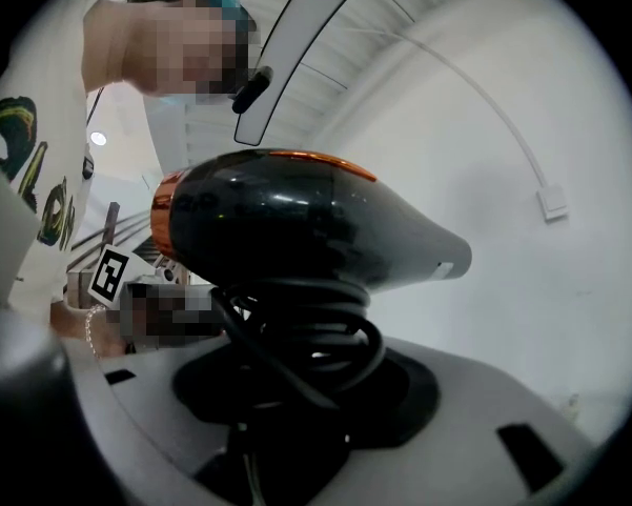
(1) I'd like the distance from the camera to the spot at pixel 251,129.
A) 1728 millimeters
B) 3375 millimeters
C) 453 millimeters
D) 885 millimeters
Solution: D) 885 millimeters
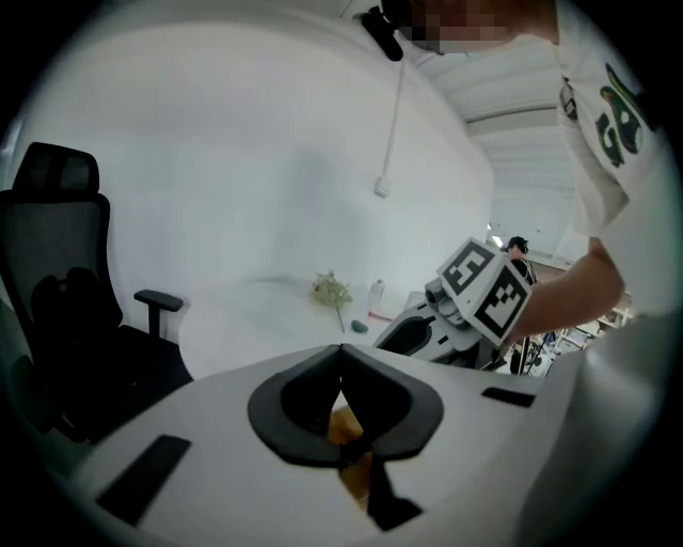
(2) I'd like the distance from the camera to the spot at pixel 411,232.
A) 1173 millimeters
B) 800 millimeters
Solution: A) 1173 millimeters
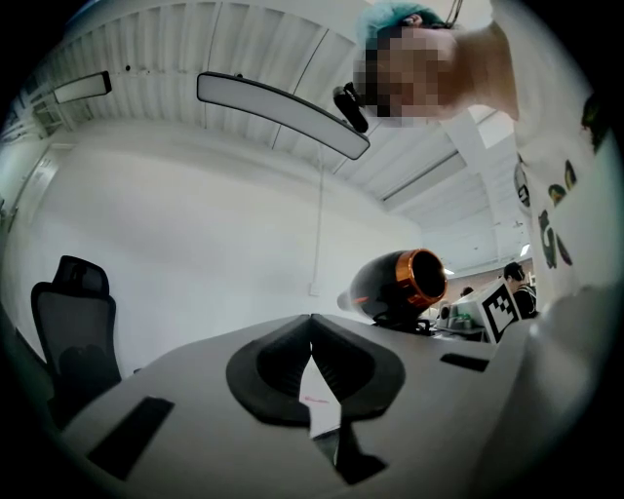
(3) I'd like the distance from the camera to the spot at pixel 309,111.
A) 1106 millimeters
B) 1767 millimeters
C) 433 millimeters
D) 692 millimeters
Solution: D) 692 millimeters
